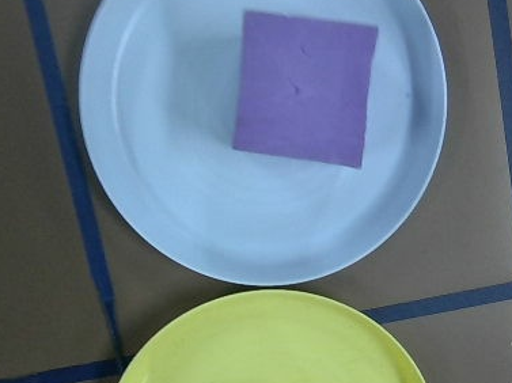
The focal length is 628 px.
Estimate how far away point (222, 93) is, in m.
0.348
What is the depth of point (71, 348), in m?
0.371
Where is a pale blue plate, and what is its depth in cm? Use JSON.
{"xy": [155, 159], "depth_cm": 35.1}
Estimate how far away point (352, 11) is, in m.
0.343
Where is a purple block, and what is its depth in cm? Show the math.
Location: (303, 86)
Opposite edges: (240, 81), (367, 96)
Span in the image = √((367 − 240)² + (96 − 81)²) = 128 px
True span ≈ 6.1 cm
Distance = focal length × true span ÷ span in the image = 628 × 6.1 ÷ 128 = 29.9 cm
